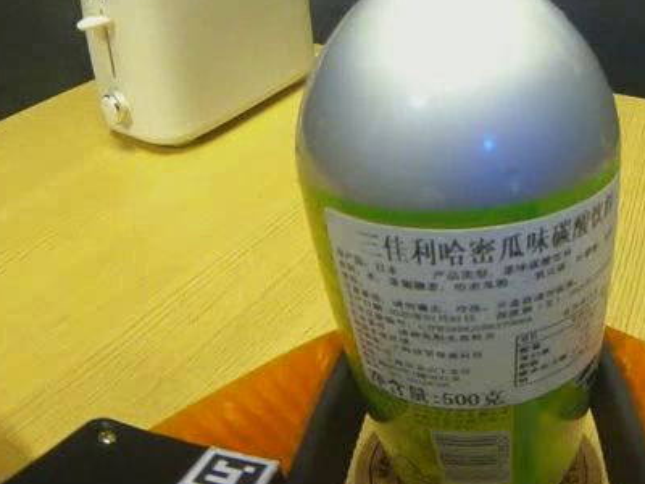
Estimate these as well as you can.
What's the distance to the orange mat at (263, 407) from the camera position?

11.8 cm.

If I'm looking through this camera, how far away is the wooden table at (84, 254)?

33.8 cm.

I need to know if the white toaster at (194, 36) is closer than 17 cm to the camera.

Nope.

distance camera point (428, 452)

12.1 cm.

